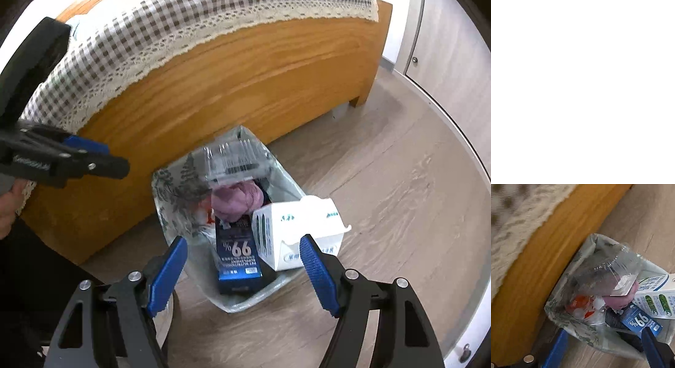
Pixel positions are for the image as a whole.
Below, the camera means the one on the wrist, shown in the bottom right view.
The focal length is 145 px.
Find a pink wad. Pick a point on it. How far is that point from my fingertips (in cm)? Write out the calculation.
Where the fingertips would meet: pixel (603, 332), depth ≈ 13.1 cm
Pink wad: pixel (626, 298), depth ≈ 28.9 cm
Forward = object depth − fingertip depth = 28.9 − 13.1 = 15.8 cm
Right of the fingertips ≈ 4.6 cm
Down from the fingertips ≈ -2.6 cm
Total distance = √(forward² + right² + down²) = √(15.8² + 4.6² + (-2.6)²) = 16.7 cm
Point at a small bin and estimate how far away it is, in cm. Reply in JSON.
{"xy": [579, 331], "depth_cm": 29.2}
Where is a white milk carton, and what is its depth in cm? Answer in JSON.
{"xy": [671, 296], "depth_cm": 23.4}
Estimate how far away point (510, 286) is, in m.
0.11
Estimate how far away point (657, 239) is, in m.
0.53
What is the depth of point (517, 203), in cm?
6.1
